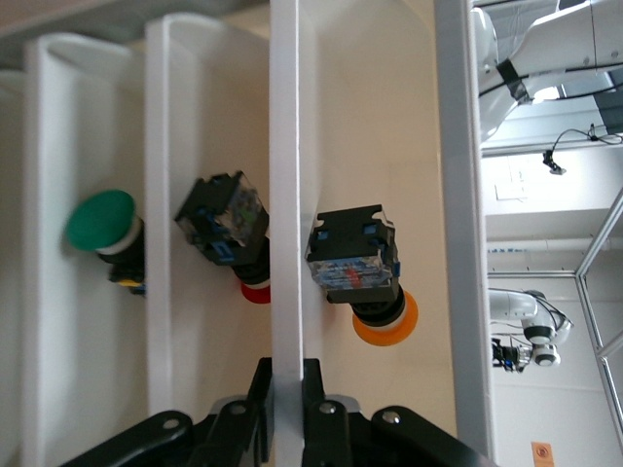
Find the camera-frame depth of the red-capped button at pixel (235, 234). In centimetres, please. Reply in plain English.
The camera is separated from the red-capped button at pixel (235, 234) by 19 centimetres.
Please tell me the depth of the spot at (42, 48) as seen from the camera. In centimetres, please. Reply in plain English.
The spot at (42, 48) appears at a camera distance of 19 centimetres.
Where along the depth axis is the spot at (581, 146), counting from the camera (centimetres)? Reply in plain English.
Seen from the camera, the spot at (581, 146) lies at a depth of 157 centimetres.
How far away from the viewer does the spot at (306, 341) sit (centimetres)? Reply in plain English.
The spot at (306, 341) has a depth from the camera of 16 centimetres.
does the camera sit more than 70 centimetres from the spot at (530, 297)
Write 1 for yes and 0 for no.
1
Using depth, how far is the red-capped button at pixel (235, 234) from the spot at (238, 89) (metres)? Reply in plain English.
As the crow flies, the red-capped button at pixel (235, 234) to the spot at (238, 89) is 0.10 metres.
